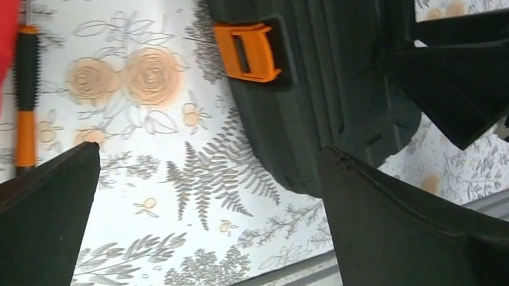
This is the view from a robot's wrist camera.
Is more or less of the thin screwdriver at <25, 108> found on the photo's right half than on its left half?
Less
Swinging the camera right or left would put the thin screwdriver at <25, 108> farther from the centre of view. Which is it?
Right
